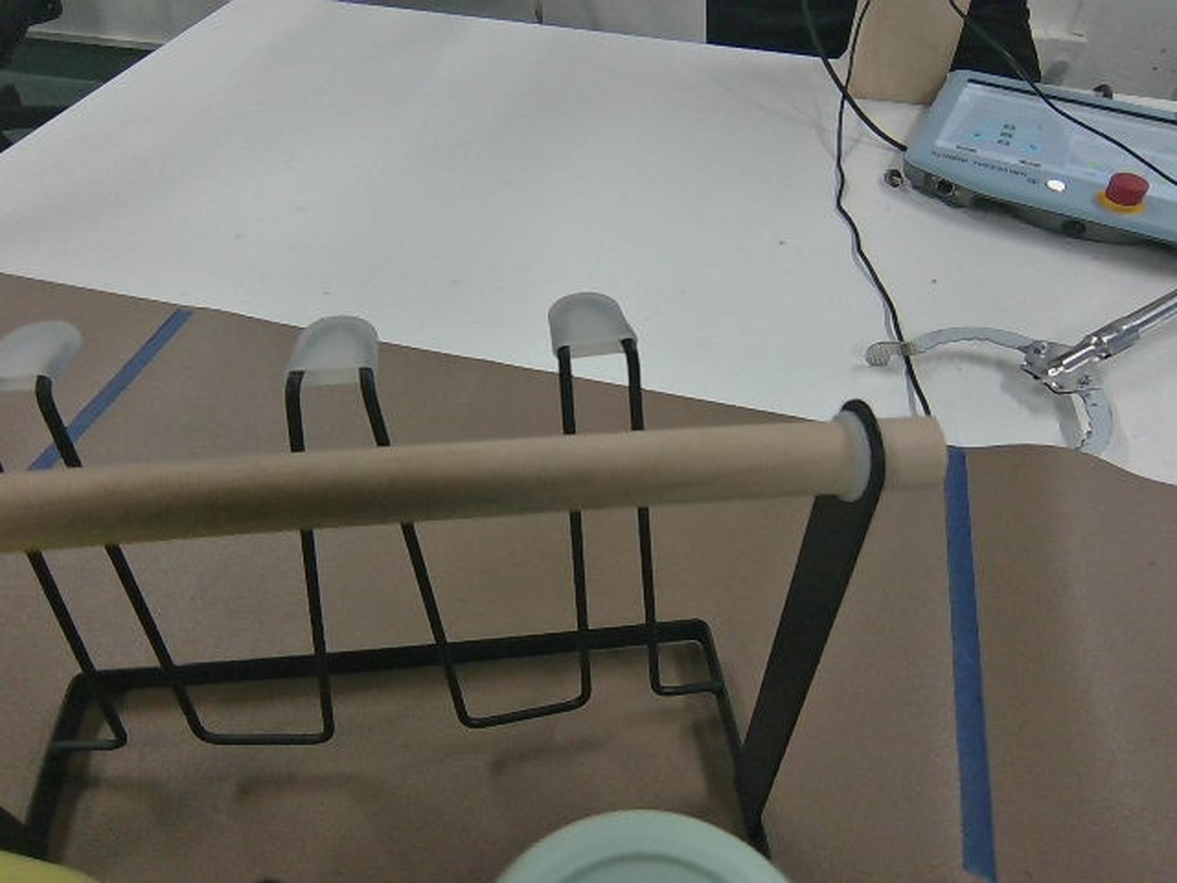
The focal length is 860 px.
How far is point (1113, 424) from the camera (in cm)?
55.3
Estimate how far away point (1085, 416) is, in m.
0.558
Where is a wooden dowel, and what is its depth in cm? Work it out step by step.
Position in the image: (471, 479)
Edges: (423, 445), (428, 519)
Size in the image = sqrt((428 - 423)^2 + (519 - 445)^2) = 74 px
Real size: about 1.3 cm
Depth = focal length * real size / size in the image = 860 * 1.3 / 74 = 15.1 cm
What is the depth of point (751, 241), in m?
0.708
